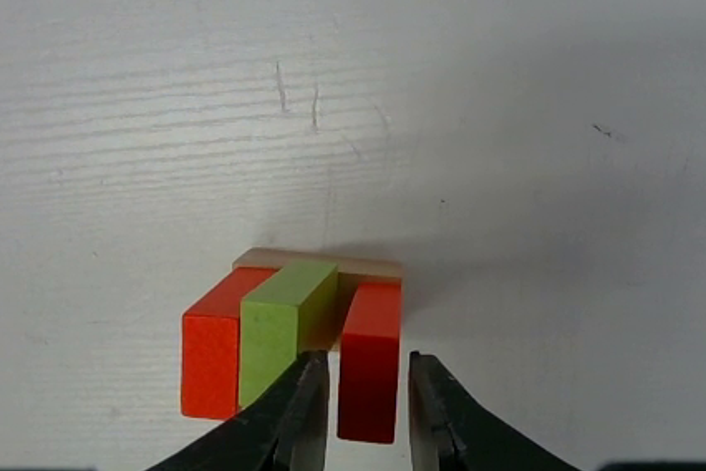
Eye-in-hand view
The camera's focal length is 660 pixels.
Robot, how far forward along the gripper's pointing direction is the small red block at [373, 320] from your fingertips?
Answer: Roughly 0.009 m.
Could you tell me how far to the left or right the small red block at [373, 320] is from the fingers?
Answer: Right by 0.002 m.
